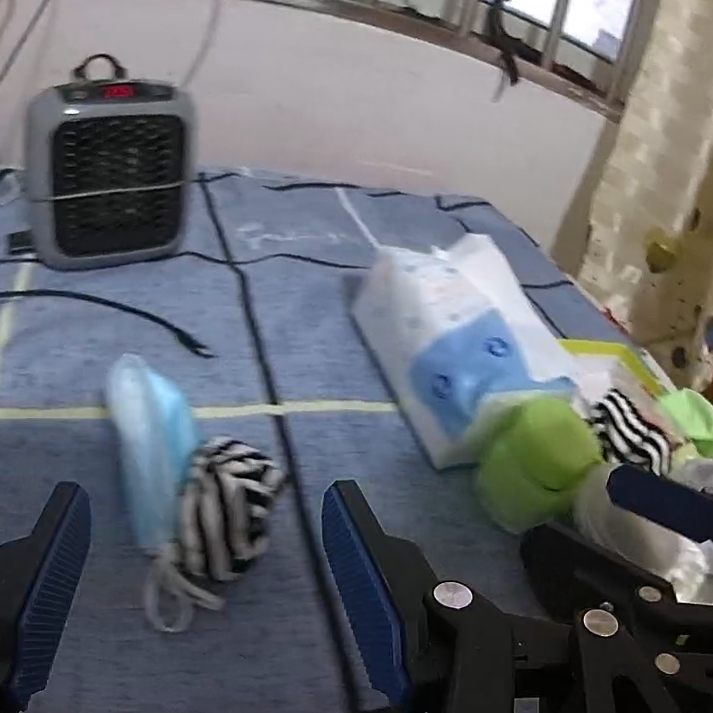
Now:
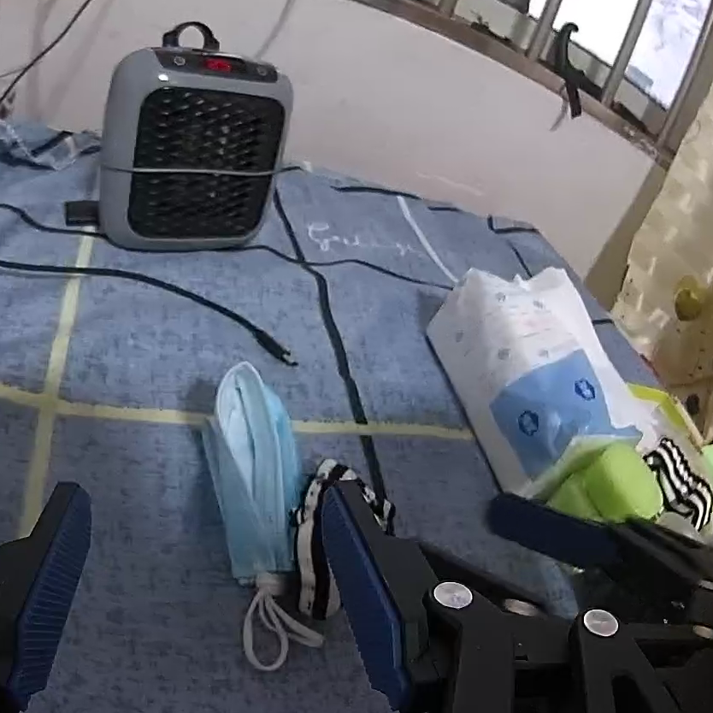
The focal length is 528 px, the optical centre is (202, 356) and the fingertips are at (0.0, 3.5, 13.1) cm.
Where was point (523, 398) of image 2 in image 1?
[434, 363]
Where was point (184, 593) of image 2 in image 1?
[96, 565]
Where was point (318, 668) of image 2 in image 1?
[224, 630]
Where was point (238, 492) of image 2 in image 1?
[137, 473]
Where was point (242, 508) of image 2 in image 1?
[141, 487]
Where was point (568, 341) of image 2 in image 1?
[480, 302]
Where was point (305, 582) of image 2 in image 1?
[189, 546]
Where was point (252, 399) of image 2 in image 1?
[145, 390]
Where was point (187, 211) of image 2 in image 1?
[109, 229]
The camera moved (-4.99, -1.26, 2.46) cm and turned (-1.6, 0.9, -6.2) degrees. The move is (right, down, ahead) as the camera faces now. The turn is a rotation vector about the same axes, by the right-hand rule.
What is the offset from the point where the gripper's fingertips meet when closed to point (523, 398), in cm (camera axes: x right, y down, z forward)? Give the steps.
In image 1: (434, 363)
Lens distortion: too large to triangulate
Depth by eye: about 24.1 cm
Right of the camera: about 16.9 cm
Down from the camera: about 2.2 cm
Offset = (right, down, depth) - fingertips = (16.9, 2.2, 24.1) - (0.0, 3.5, 13.1) = (16.9, -1.3, 11.0) cm
If I closed now, would that point be between the fingertips? no
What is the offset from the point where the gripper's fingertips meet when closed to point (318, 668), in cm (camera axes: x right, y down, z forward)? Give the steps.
In image 1: (224, 630)
Lens distortion: too large to triangulate
Depth by eye: about 16.9 cm
Right of the camera: about 4.3 cm
Down from the camera: about 11.6 cm
Offset = (right, down, depth) - fingertips = (4.3, 11.6, 16.9) - (0.0, 3.5, 13.1) = (4.3, 8.1, 3.8) cm
If I closed now, would that point be between the fingertips? no
